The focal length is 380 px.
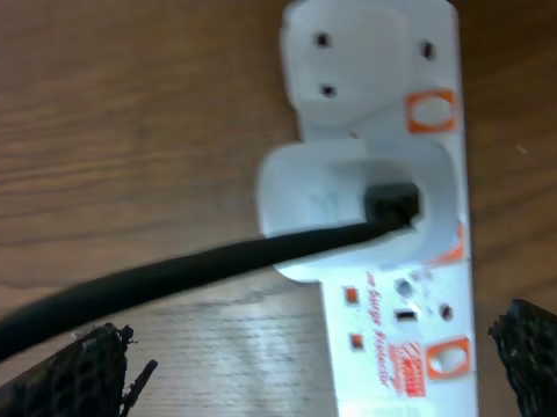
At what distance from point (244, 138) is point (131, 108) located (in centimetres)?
6.0

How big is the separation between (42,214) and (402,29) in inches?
8.07

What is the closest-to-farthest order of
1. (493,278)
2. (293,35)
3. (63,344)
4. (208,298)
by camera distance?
(293,35) → (493,278) → (208,298) → (63,344)

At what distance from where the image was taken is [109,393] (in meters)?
0.090

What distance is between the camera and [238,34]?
0.177 meters

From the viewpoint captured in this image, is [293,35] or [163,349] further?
[163,349]

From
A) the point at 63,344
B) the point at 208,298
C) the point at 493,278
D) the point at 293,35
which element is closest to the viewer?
the point at 293,35

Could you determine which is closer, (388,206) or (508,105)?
(388,206)

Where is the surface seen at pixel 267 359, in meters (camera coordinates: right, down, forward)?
(-0.006, 0.083, 0.206)

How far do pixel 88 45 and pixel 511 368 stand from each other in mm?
218

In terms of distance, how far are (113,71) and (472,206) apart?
18.7cm

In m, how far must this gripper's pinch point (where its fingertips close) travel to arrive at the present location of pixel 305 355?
0.116

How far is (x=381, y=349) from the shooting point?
165mm

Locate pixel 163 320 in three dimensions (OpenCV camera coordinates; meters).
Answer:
(-0.064, 0.062, 0.213)

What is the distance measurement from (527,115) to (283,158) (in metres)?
0.116

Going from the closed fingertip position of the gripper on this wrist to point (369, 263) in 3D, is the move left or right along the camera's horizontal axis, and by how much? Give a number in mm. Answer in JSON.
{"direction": "right", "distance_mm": 26}

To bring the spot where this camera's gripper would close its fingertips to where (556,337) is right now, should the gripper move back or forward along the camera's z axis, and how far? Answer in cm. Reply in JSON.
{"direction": "back", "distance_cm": 2.3}

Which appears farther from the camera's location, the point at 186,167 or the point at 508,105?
the point at 186,167

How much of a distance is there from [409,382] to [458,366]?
0.023 meters

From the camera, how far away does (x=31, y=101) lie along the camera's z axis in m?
0.202

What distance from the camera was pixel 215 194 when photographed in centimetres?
19.3

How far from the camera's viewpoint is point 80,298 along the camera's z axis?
49mm

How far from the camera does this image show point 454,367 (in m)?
0.163

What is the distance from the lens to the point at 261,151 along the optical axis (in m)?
0.185

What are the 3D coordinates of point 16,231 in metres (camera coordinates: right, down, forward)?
(-0.148, 0.013, 0.219)

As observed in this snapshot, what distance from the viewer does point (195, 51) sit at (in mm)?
182

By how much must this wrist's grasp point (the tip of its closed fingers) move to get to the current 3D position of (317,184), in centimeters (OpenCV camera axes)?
(0.8, -4.2, 2.9)
